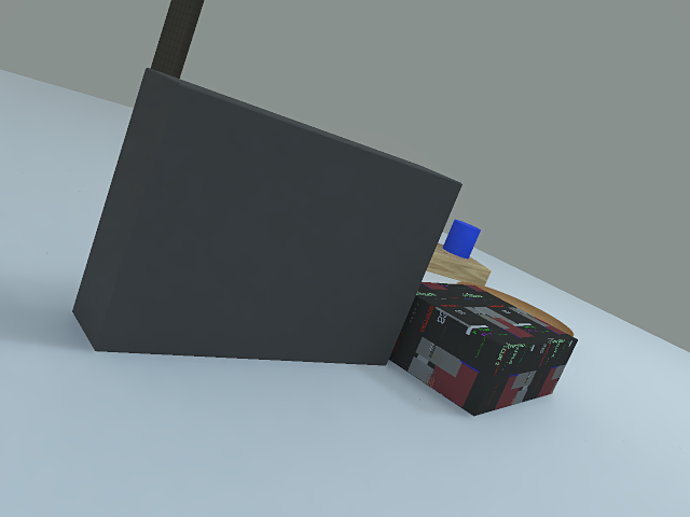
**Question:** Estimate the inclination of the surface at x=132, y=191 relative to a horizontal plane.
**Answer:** Roughly 90°

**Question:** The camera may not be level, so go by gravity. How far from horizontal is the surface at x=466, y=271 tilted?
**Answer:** Roughly 90°

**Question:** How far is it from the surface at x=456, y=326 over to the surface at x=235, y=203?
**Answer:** Roughly 18.4 centimeters

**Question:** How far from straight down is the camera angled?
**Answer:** Roughly 78°

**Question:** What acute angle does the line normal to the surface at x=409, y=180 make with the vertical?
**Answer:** Roughly 90°

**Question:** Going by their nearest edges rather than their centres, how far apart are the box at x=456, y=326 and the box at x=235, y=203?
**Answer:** Roughly 0.6 centimeters

